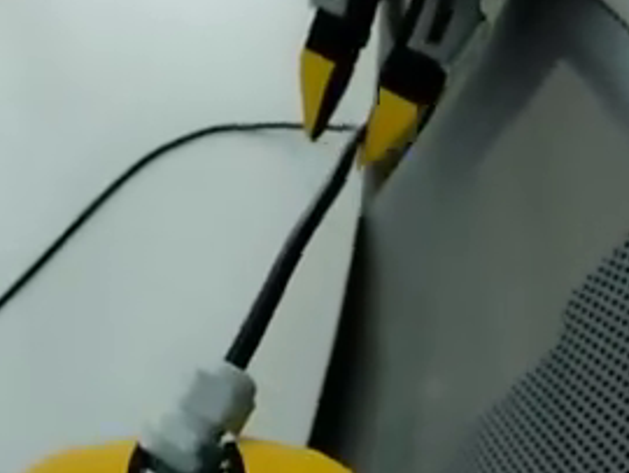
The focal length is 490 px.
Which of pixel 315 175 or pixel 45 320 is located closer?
pixel 45 320

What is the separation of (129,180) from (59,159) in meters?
0.093

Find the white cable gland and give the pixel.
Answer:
(199,408)

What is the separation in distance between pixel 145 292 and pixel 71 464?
0.913ft

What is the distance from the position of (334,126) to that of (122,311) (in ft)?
0.817

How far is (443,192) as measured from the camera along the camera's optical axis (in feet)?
0.965

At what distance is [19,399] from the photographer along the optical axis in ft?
0.962

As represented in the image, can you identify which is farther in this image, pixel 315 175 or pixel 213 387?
pixel 315 175

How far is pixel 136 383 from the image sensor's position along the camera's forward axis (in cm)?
30.6

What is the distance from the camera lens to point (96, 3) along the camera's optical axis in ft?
2.141

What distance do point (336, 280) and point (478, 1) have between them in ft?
0.718

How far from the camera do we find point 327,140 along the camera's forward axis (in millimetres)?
440

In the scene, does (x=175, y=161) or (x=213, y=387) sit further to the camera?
(x=175, y=161)

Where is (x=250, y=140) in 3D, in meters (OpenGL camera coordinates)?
(-0.057, 0.087, -0.443)

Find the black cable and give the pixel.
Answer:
(280, 269)

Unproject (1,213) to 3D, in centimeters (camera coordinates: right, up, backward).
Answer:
(-29.5, 2.1, -39.9)

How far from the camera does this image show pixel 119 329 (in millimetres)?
330

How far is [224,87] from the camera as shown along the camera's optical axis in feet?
1.618

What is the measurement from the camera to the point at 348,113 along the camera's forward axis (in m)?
0.460
